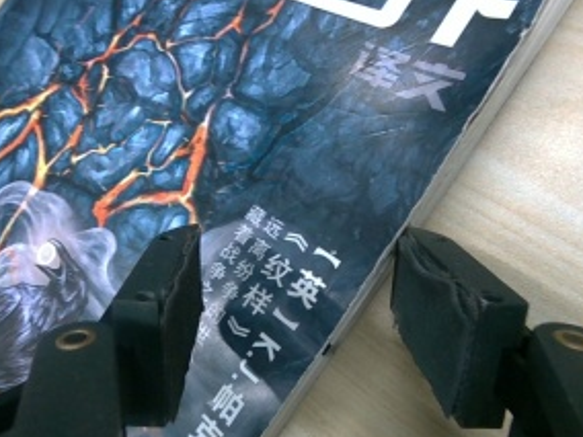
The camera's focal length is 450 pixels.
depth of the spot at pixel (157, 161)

It's about 0.138 m away.

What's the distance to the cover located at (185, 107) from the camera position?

I'd estimate 0.140 m.

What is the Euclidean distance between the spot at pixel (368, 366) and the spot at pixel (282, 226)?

That's roughly 0.042 m.

